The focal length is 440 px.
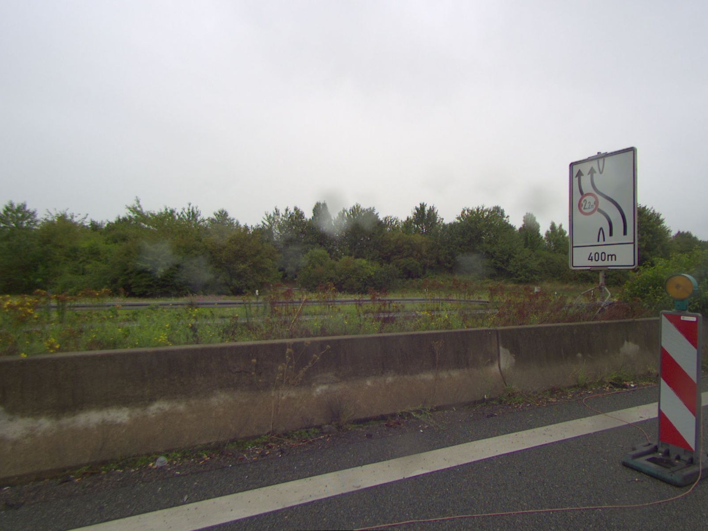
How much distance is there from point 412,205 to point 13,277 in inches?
2154

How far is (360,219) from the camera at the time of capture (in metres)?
63.0

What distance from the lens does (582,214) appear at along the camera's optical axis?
8354 mm

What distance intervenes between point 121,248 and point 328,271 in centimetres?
1712

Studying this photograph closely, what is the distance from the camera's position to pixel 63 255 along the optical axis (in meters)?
35.3

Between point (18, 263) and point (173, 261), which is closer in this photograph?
point (173, 261)

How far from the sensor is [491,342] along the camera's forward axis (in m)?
5.35

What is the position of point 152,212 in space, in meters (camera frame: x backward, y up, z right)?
(-35.10, 4.17, -16.38)

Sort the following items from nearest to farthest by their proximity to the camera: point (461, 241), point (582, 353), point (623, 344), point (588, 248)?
point (623, 344) < point (582, 353) < point (588, 248) < point (461, 241)

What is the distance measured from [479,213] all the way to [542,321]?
6377cm

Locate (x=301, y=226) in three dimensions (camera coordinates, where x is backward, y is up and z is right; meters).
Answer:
(-65.86, 5.61, -8.06)

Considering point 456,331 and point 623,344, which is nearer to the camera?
point 623,344

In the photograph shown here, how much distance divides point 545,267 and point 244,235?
44038 millimetres

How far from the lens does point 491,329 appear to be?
536 centimetres

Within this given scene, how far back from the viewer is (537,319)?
6.33m

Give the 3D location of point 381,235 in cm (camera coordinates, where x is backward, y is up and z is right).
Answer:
(-6409, 425, 397)

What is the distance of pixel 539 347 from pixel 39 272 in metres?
40.5

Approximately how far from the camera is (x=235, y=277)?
3517 cm

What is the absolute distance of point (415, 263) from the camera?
61.3 m

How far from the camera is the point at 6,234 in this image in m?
33.6

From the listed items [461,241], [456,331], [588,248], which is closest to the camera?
[456,331]

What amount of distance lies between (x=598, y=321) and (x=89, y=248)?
39881 mm

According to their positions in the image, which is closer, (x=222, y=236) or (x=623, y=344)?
(x=623, y=344)
